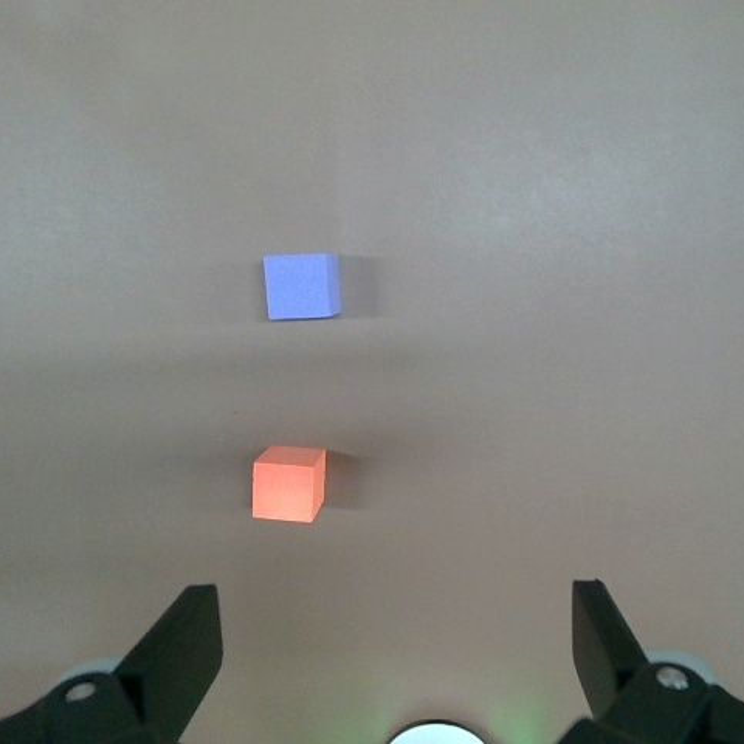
- How far forward must the end effector still travel before its fingertips come level with the blue block near (303, 282)?
- About 42 centimetres
- How far do I shift left or right to line up with the blue block near (303, 282)?
- 11 centimetres to the left
